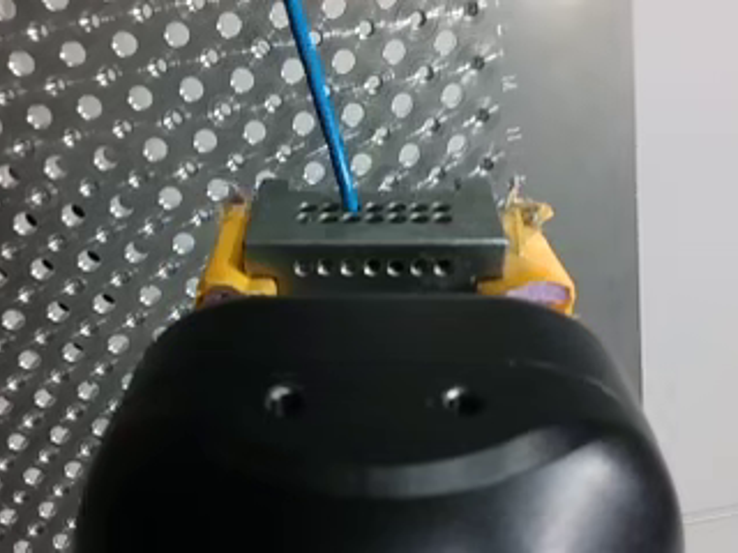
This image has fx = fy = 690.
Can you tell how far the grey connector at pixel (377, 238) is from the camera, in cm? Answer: Roughly 12.6 centimeters
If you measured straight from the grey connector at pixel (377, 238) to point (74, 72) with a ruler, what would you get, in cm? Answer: Roughly 19.2 centimeters
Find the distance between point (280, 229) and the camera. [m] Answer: Roughly 0.129 meters
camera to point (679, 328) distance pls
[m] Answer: Roughly 0.327 meters
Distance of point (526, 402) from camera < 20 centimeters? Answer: Yes
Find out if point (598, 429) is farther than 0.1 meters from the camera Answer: No
